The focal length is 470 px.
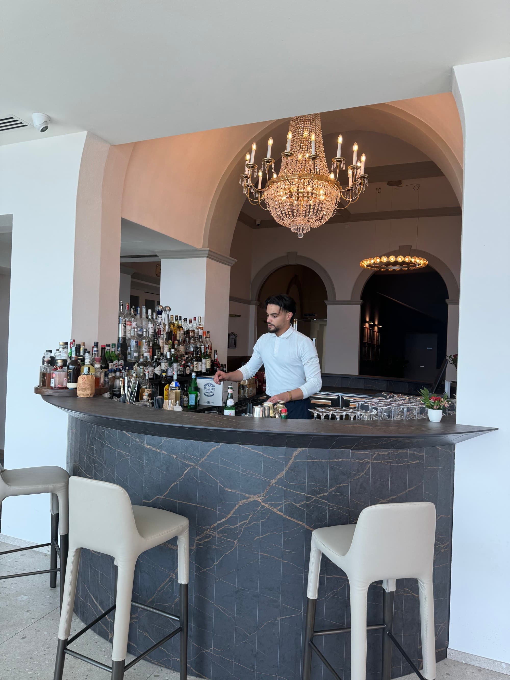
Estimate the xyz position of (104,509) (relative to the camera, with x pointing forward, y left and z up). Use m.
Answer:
(1.80, 0.58, -0.65)

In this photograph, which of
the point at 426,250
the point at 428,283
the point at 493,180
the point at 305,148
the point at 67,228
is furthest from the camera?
the point at 428,283

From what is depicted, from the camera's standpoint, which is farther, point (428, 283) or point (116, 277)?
point (428, 283)

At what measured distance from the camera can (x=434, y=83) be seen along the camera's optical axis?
2.54 meters

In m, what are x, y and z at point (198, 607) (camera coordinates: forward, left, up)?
(2.20, 0.26, -1.25)

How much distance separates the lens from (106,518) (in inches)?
70.9

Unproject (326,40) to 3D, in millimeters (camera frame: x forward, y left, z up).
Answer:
(2193, -332, 1401)

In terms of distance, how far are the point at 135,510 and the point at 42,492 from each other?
779mm

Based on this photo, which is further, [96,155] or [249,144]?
[249,144]

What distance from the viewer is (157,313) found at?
4.31 metres

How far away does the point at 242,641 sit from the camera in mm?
2131

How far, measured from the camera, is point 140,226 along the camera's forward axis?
416 centimetres

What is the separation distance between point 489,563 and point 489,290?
138 centimetres

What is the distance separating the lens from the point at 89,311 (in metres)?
3.52

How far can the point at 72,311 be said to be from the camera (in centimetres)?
337

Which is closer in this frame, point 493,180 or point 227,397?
point 493,180

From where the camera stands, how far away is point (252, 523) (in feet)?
7.04

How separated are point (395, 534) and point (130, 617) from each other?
1.30 meters

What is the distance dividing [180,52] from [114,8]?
38 centimetres

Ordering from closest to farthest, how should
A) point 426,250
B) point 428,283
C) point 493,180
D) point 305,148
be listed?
1. point 493,180
2. point 305,148
3. point 426,250
4. point 428,283

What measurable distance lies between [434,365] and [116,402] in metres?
13.0

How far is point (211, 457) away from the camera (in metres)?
2.19

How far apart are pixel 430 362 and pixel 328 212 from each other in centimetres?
1056
